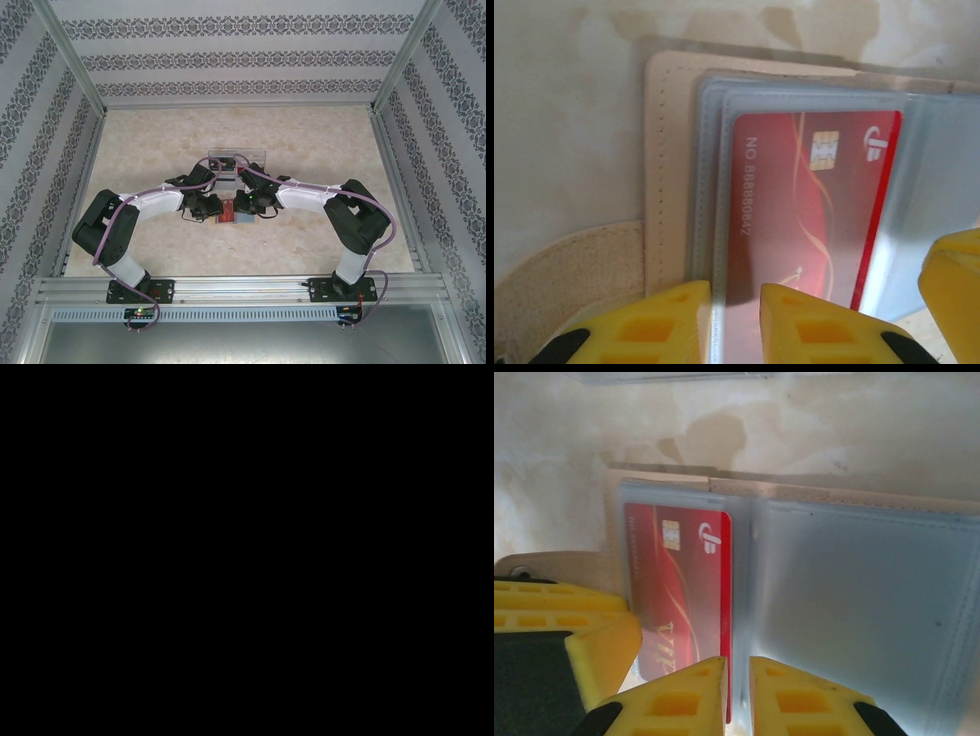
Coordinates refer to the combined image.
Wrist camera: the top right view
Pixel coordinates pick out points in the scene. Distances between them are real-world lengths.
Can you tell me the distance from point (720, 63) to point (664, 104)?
1.7 centimetres

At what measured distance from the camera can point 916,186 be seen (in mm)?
121

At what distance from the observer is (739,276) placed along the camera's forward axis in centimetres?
9.6

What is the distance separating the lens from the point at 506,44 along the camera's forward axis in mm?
60

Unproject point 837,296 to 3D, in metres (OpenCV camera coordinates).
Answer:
(0.037, 0.043, 0.122)

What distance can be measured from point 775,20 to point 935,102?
66 millimetres

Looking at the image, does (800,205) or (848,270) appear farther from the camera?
(848,270)

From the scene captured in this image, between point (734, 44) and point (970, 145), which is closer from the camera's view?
point (734, 44)

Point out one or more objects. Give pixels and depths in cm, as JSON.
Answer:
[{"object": "red card", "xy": [804, 218], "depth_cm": 9.9}]

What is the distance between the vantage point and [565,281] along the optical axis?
8.0 centimetres

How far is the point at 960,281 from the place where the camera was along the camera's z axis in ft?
0.29

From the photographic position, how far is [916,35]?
104 millimetres

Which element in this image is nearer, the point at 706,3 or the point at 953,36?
the point at 706,3

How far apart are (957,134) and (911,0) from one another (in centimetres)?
5.3

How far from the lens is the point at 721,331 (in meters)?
0.10

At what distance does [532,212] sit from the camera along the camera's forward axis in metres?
0.07

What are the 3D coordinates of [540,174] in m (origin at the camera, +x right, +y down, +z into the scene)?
(-0.043, -0.002, 0.070)
